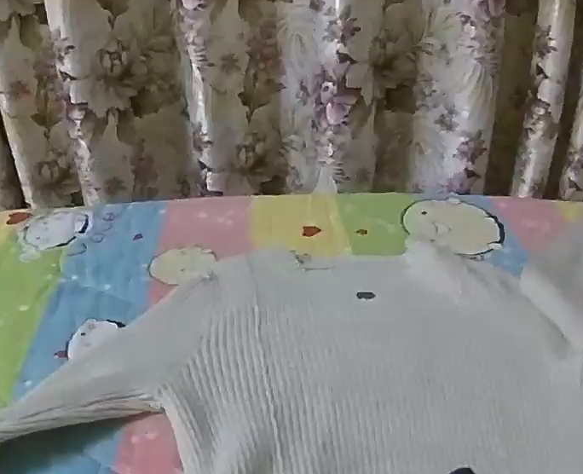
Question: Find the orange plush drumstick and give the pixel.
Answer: The camera can't see the orange plush drumstick from here.

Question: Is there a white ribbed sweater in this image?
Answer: yes

